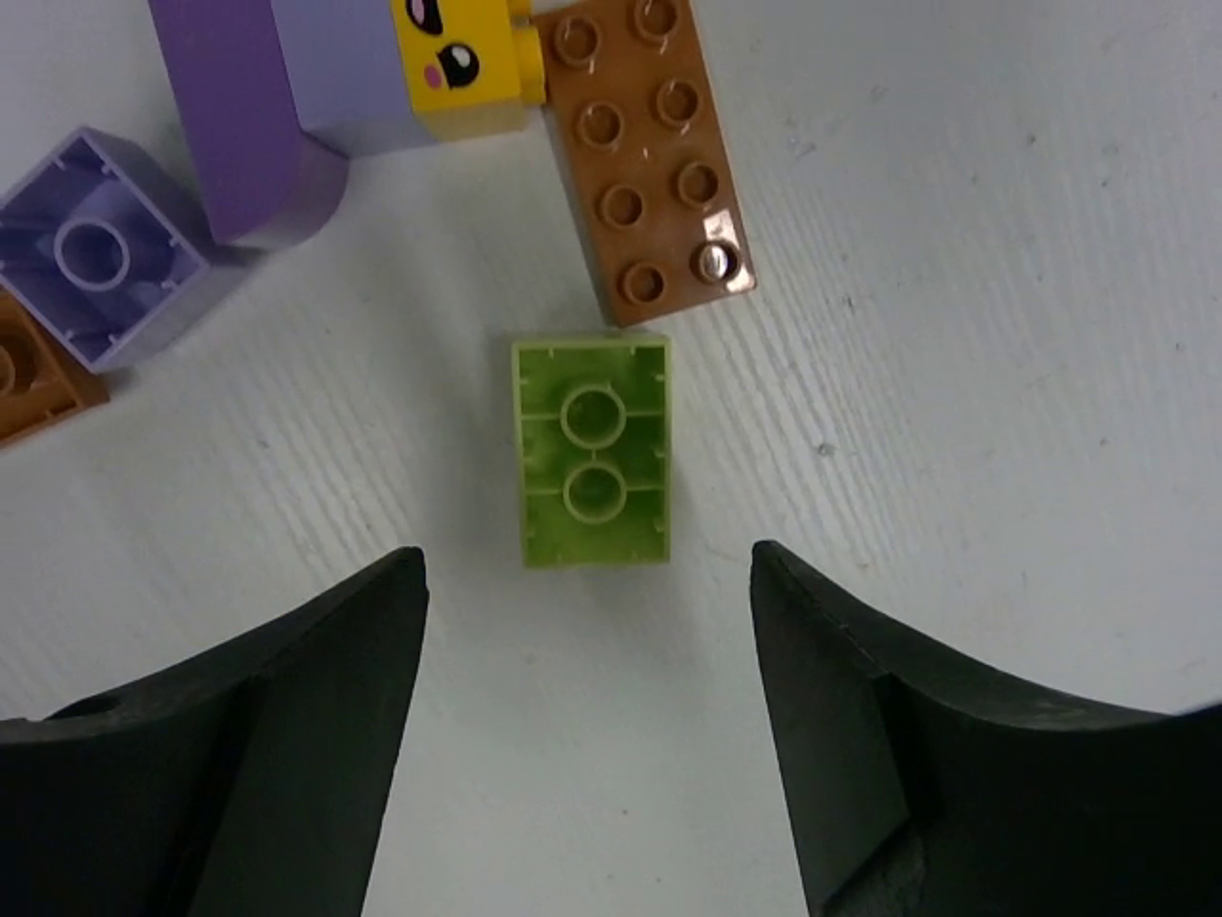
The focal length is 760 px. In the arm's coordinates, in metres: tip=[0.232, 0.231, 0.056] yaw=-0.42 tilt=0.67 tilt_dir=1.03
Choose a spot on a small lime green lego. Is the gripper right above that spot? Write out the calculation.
Small lime green lego: at (592, 396)
Where the gripper would land: (585, 544)
Gap right in the picture ≈ 0.003 m
Gap up in the picture ≈ 0.031 m
Picture right, in the arm's axes = (cos(yaw), sin(yaw)) = (cos(-0.42), sin(-0.42)) = (0.913, -0.408)
Picture up, in the arm's axes = (-sin(yaw), cos(yaw)) = (0.408, 0.913)
Move = gap right * picture right + gap up * picture up = 0.003 * (0.913, -0.408) + 0.031 * (0.408, 0.913) = (0.015, 0.027) m
Target = tip + move = (0.232, 0.231) + (0.015, 0.027) = (0.247, 0.258) m
Distance to move = sqrt(0.015^2 + 0.027^2) = 0.031 m
Lined up (within 0.02 m)? 0.031 >= 0.02, so no
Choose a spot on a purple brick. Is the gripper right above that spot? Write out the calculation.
Purple brick: at (111, 258)
Where the gripper would land: (585, 544)
Gap right in the picture ≈ -0.089 m
Gap up in the picture ≈ 0.060 m
Picture right, in the arm's axes = (cos(yaw), sin(yaw)) = (cos(-0.42), sin(-0.42)) = (0.913, -0.408)
Picture up, in the arm's axes = (-sin(yaw), cos(yaw)) = (0.408, 0.913)
Move = gap right * picture right + gap up * picture up = -0.089 * (0.913, -0.408) + 0.060 * (0.408, 0.913) = (-0.057, 0.091) m
Target = tip + move = (0.232, 0.231) + (-0.057, 0.091) = (0.175, 0.322) m
Distance to move = sqrt((-0.057)^2 + 0.091^2) = 0.107 m
Lined up (within 0.02 m)? 0.107 >= 0.02, so no
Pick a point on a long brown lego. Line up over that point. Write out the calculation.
Long brown lego: at (631, 90)
Where the gripper would land: (585, 544)
Gap right in the picture ≈ 0.012 m
Gap up in the picture ≈ 0.092 m
Picture right, in the arm's axes = (cos(yaw), sin(yaw)) = (cos(-0.42), sin(-0.42)) = (0.913, -0.408)
Picture up, in the arm's axes = (-sin(yaw), cos(yaw)) = (0.408, 0.913)
Move = gap right * picture right + gap up * picture up = 0.012 * (0.913, -0.408) + 0.092 * (0.408, 0.913) = (0.048, 0.079) m
Target = tip + move = (0.232, 0.231) + (0.048, 0.079) = (0.280, 0.310) m
Distance to move = sqrt(0.048^2 + 0.079^2) = 0.092 m
Already lined up (within 0.02 m)? 0.092 >= 0.02, so no
